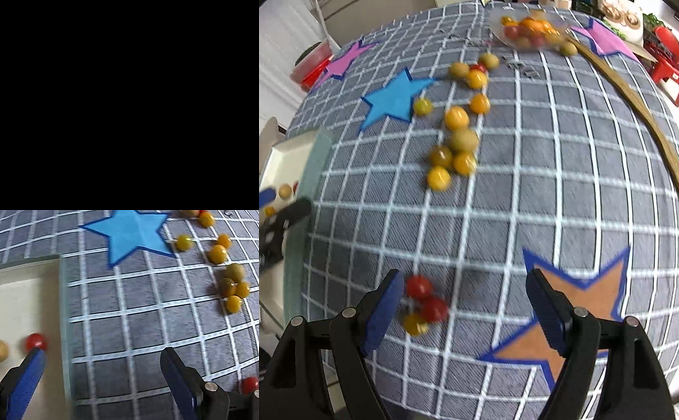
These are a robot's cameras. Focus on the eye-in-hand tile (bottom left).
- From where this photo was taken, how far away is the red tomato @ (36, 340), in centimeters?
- 15.5 cm
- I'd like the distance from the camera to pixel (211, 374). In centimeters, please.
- 17.1 cm
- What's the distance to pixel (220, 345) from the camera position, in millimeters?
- 181 mm
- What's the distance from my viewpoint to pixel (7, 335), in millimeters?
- 171 mm
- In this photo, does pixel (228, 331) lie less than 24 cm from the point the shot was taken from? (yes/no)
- Yes
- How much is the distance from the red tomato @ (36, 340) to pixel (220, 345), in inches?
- 7.4 in
